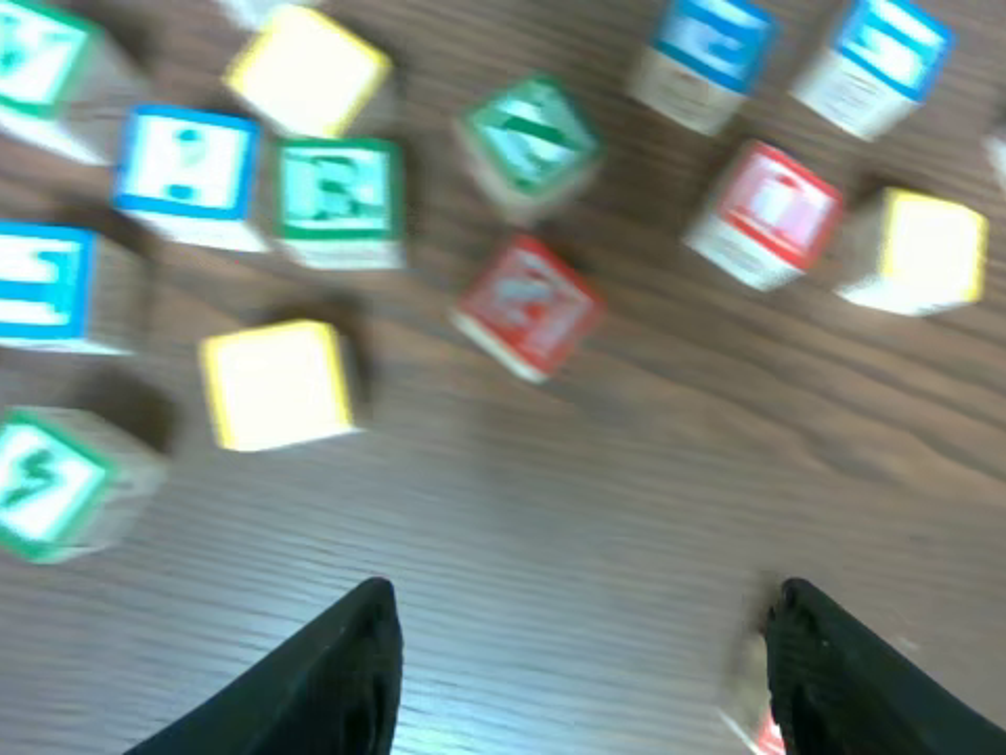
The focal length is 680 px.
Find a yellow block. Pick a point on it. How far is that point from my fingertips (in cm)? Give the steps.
Where the fingertips would meet: pixel (572, 619), depth ~ 9.5 cm
Yellow block: pixel (273, 374), depth ~ 18.0 cm
Ahead = object depth - fingertip depth = 18.0 - 9.5 = 8.5 cm
Right of the fingertips ~ -8.0 cm
Down from the fingertips ~ -3.5 cm
Straight-line distance = sqrt(ahead**2 + right**2 + down**2) = sqrt(8.5**2 + (-8.0)**2 + (-3.5)**2) = 12.2 cm
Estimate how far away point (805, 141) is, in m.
0.245
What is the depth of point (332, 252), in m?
0.195
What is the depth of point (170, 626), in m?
0.198
